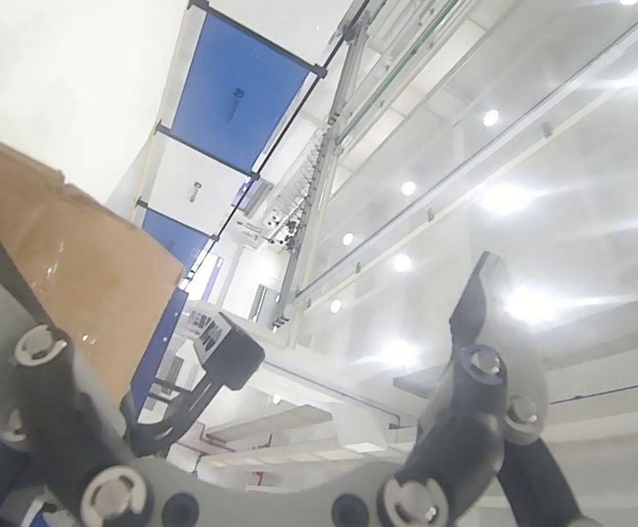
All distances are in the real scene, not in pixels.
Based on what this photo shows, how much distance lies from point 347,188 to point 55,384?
673.8 cm

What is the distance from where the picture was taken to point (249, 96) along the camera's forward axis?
341.2 centimetres

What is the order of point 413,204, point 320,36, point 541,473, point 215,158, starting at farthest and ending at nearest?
point 413,204, point 215,158, point 320,36, point 541,473

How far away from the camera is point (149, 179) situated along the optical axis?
4440 millimetres

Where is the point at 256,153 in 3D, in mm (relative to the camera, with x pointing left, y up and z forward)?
(621, 1088, 3907)

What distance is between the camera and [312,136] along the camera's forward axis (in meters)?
6.179

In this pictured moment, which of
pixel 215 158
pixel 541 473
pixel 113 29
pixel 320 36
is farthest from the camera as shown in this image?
pixel 215 158

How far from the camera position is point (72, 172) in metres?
0.379

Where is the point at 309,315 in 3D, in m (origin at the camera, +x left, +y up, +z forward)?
(0.168, -0.909, 7.145)

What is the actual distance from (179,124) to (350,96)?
296.1cm

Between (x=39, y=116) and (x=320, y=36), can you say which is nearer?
(x=39, y=116)

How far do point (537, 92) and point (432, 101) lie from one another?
4.635 feet

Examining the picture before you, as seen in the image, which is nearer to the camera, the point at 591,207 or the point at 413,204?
the point at 591,207

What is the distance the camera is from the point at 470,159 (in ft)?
15.912

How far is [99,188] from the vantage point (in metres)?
0.507

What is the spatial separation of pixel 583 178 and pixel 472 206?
1227mm

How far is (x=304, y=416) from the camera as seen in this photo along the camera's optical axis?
6665 millimetres

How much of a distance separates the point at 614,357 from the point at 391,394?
282.6 centimetres

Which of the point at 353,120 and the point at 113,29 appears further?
the point at 353,120

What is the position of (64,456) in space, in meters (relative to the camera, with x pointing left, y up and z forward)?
(0.044, -0.034, 0.066)

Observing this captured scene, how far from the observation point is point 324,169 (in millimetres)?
6340

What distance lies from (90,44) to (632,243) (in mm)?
5046

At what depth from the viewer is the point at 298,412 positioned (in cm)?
663.8
